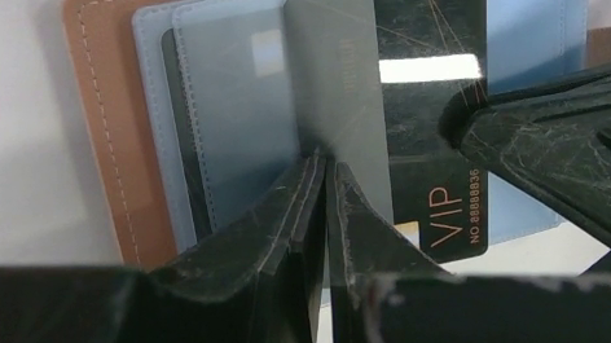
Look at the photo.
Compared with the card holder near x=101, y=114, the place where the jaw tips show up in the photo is lower.
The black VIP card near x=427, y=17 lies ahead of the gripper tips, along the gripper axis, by 3.3 cm.
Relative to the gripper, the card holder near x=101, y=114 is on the left.
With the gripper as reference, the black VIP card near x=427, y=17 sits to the right.
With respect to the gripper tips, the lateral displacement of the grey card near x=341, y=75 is 0.5 cm right.
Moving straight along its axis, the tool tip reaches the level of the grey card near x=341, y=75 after 1.7 cm.
